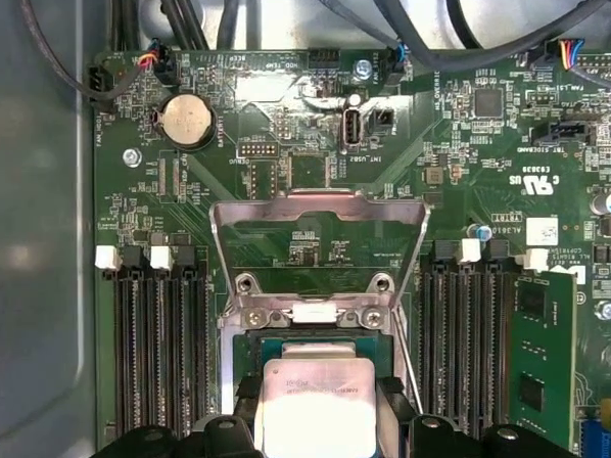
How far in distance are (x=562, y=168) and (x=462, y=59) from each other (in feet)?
0.202

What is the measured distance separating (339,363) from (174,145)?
0.109 meters

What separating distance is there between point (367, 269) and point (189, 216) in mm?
76

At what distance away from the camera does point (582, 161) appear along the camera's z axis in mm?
168

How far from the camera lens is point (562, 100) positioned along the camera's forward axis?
16.8 cm

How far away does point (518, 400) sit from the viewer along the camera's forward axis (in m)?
0.154

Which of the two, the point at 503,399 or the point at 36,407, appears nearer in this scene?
the point at 36,407

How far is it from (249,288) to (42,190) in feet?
0.269

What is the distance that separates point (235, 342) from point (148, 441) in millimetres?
64

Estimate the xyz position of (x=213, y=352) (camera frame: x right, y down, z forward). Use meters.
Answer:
(-0.038, 0.050, 0.163)

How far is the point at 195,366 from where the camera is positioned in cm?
16.2

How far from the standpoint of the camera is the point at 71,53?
152 mm

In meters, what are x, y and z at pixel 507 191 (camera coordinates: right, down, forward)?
(0.083, -0.015, 0.167)

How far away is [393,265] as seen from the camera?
0.545ft

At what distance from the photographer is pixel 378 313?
6.29 inches

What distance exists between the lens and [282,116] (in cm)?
16.6

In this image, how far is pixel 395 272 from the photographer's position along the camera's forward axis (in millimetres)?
166

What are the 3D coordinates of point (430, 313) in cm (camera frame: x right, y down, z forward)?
(5.1, 3.4, 16.4)

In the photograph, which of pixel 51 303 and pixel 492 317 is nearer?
pixel 51 303

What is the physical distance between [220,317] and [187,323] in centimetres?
1.4

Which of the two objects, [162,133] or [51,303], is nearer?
[51,303]
